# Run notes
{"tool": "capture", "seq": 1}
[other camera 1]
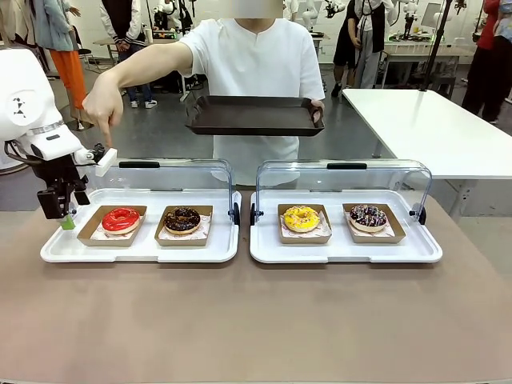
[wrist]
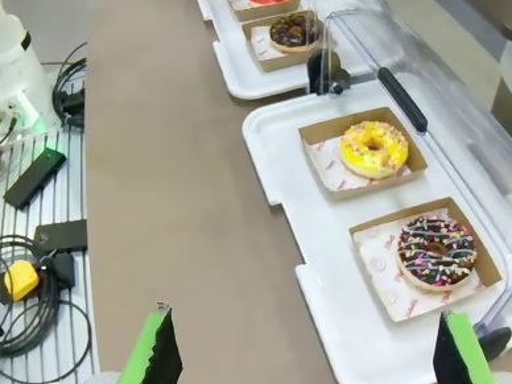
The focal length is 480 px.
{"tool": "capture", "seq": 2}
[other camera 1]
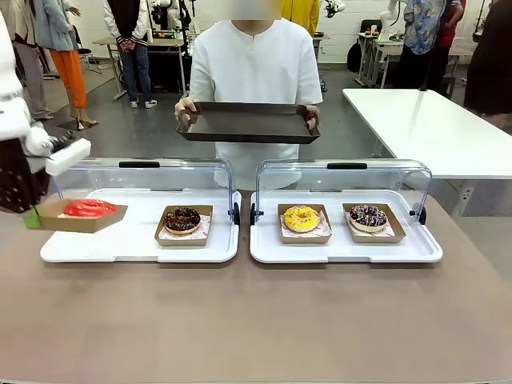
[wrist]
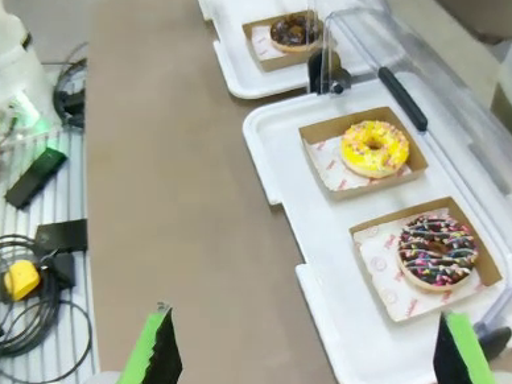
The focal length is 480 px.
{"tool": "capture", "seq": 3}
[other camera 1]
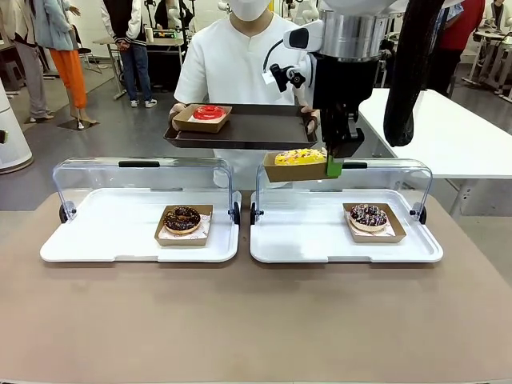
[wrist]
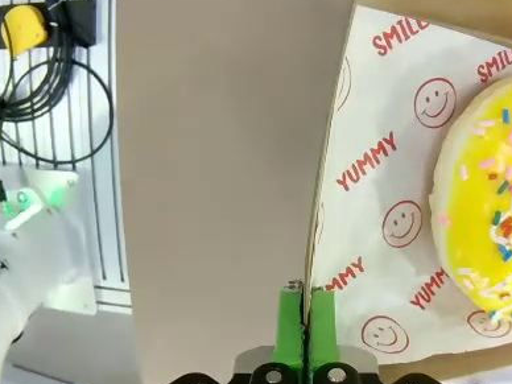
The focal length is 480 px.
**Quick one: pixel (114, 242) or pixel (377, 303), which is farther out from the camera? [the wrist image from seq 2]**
pixel (114, 242)

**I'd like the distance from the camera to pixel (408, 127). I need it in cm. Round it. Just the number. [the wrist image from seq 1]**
66

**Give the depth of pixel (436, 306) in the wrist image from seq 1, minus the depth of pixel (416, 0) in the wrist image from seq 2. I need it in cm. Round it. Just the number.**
-205

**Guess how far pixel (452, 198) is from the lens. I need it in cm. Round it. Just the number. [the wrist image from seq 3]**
14

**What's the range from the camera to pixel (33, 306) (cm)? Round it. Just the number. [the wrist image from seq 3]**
57

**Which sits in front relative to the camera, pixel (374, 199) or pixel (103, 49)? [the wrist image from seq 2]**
pixel (374, 199)

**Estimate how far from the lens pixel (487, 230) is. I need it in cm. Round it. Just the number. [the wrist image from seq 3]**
14

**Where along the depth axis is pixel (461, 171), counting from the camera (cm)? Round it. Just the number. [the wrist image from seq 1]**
40

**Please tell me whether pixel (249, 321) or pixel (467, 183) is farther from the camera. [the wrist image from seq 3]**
pixel (249, 321)

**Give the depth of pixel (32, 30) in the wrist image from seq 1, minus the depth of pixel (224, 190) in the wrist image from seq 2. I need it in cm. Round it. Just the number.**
209

